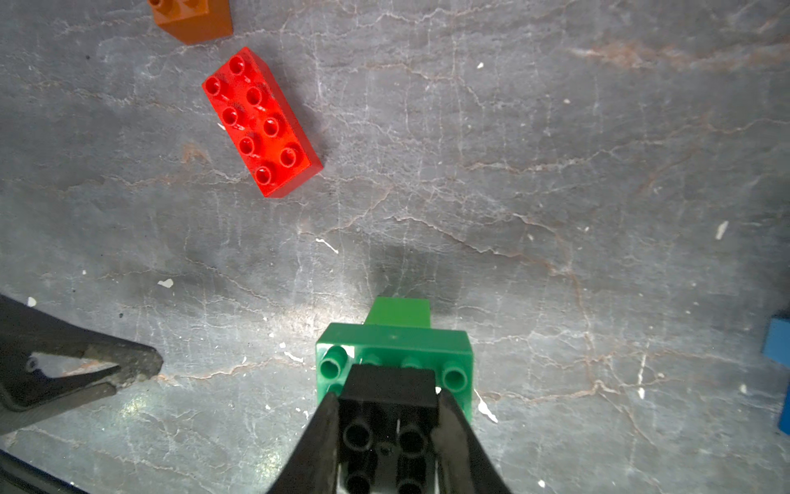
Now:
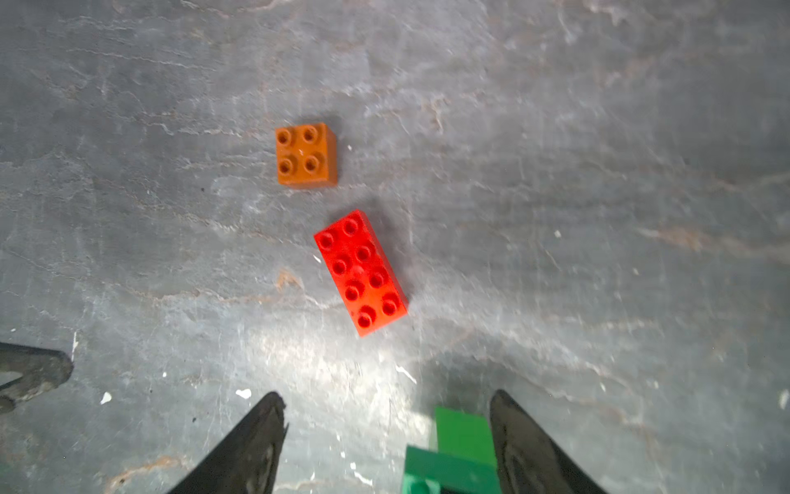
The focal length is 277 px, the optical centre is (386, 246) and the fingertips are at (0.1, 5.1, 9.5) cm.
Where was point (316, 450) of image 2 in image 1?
[244, 333]
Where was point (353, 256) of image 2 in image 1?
[243, 100]
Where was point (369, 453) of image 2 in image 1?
[297, 330]
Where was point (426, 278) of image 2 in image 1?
[340, 136]
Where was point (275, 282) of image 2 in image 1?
[181, 158]
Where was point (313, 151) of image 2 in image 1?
out of view
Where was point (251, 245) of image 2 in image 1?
[150, 119]
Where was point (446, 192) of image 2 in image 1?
[355, 28]
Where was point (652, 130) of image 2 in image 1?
out of view
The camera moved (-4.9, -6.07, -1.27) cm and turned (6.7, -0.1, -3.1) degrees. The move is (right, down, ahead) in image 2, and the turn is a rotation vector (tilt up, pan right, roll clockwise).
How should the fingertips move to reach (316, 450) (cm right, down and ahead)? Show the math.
In image 1: (244, 333)
Lens distortion: small, but non-square pixels can throw off triangulation
Depth by eye ~ 18.9 cm
Right of the camera ~ -4.8 cm
Down from the camera ~ 13.0 cm
From the fingertips = (right, down, depth) - fingertips = (-4.8, 13.0, 18.9) - (0.1, 5.1, 9.5) = (-4.9, 7.9, 9.4) cm
Between the fingers? no
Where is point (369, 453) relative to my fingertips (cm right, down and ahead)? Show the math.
In image 1: (297, 330)
Lens distortion: small, but non-square pixels can throw off triangulation
Depth by eye ~ 18.4 cm
Right of the camera ~ -1.2 cm
Down from the camera ~ 12.8 cm
From the fingertips = (right, down, depth) - fingertips = (-1.2, 12.8, 18.4) - (0.1, 5.1, 9.5) = (-1.3, 7.7, 8.9) cm
Between the fingers? no
